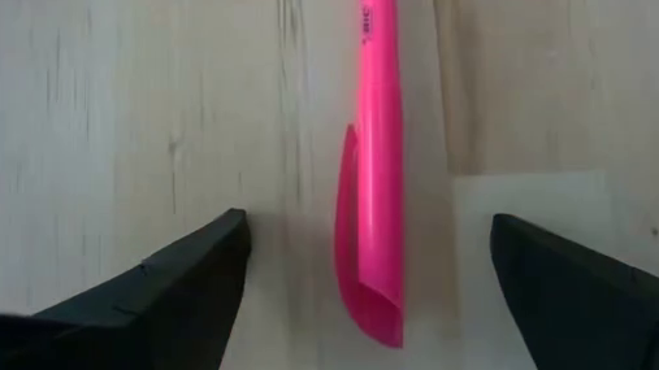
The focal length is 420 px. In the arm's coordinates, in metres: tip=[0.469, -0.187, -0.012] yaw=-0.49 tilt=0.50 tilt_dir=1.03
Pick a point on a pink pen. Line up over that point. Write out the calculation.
Pink pen: at (371, 157)
Where the gripper would land: (379, 234)
Error right in the image ~ -0.002 m
Error up in the image ~ 0.018 m
Image right, in the arm's axes = (cos(yaw), sin(yaw)) = (cos(-0.49), sin(-0.49)) = (0.882, -0.471)
Image up, in the arm's axes = (-sin(yaw), cos(yaw)) = (0.471, 0.882)
Move = error right * image right + error up * image up = -0.002 * (0.882, -0.471) + 0.018 * (0.471, 0.882) = (0.007, 0.017) m
Target = tip + move = (0.469, -0.187) + (0.007, 0.017) = (0.476, -0.170) m
Distance to move = sqrt(0.007**2 + 0.017**2) = 0.018 m
Lined up to begin with (within 0.02 m)? 0.018 < 0.02, so yes
